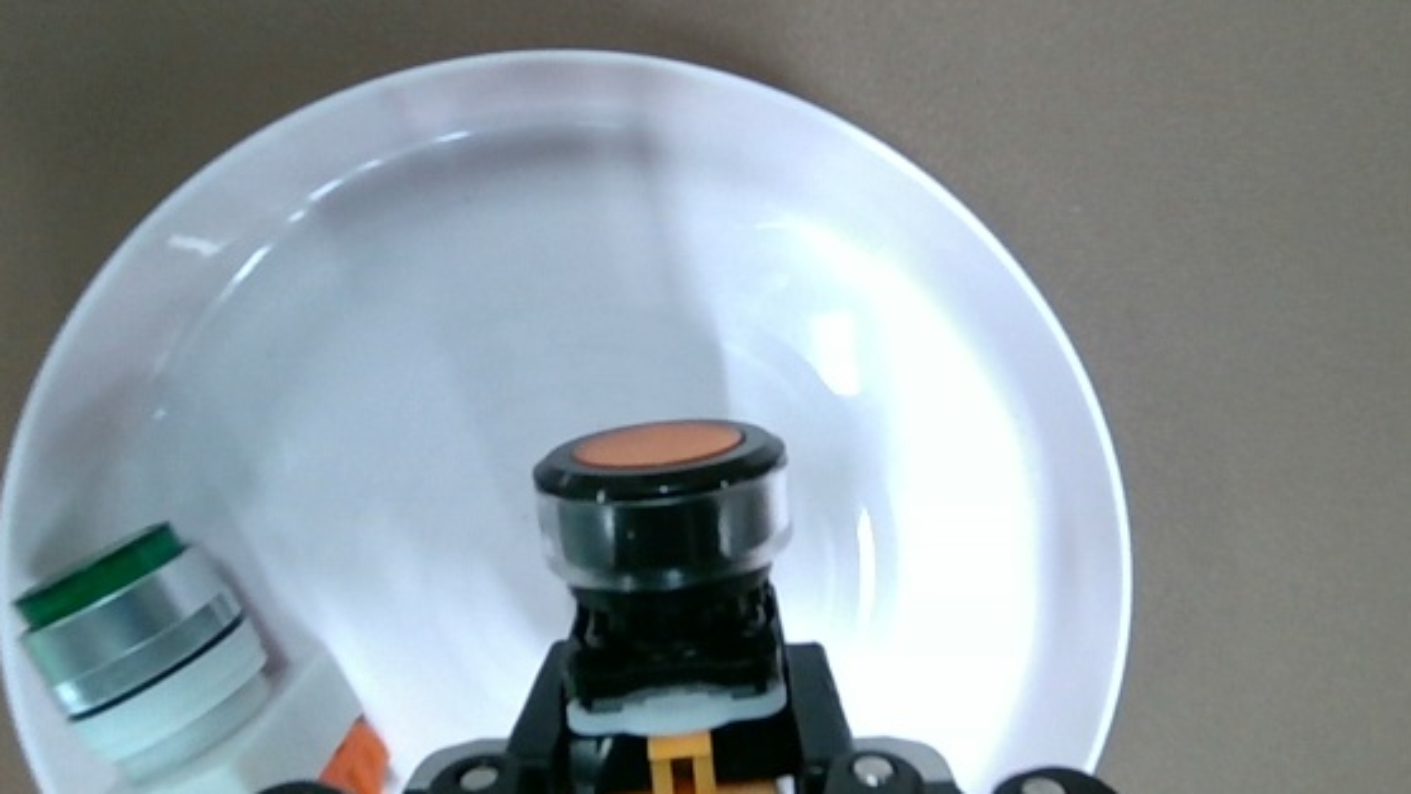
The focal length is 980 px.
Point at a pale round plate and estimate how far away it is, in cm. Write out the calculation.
Position in the image: (471, 264)
Edge pixels: (13, 446), (1097, 411)
Apparent span = sqrt((1097 - 13)^2 + (446 - 411)^2) = 1085 px
Physical span ≈ 17.1 cm
Distance = focal length * physical span / apparent span = 980 * 17.1 / 1085 = 15.4 cm
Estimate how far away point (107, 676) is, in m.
0.144
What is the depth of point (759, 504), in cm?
13.0
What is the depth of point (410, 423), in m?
0.168
